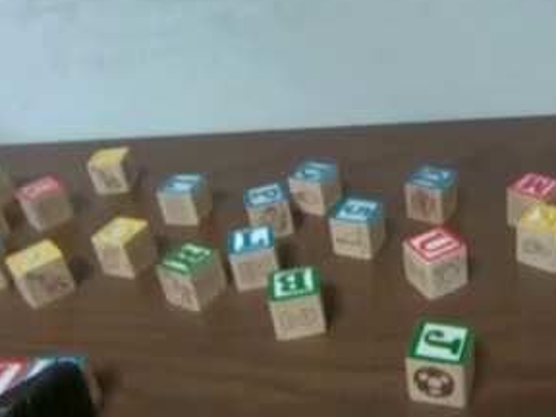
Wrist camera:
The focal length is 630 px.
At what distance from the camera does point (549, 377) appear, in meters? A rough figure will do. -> Maybe 0.32m.
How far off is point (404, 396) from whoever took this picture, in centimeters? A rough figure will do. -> The camera is 33cm from point (404, 396).
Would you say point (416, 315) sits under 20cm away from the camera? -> nope
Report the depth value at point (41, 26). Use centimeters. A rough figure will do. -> It's 66cm away.
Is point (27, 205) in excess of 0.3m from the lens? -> yep
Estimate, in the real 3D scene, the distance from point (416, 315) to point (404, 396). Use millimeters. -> About 64mm.
